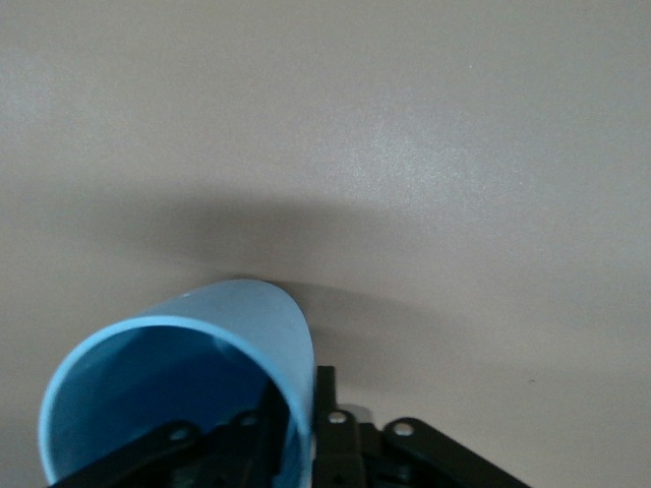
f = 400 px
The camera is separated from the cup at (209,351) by 8 inches.
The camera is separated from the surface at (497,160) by 8 inches.
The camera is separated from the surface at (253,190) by 8 inches.
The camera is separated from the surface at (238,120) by 8 inches.
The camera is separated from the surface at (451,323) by 8 inches.
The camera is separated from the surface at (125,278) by 8 inches.
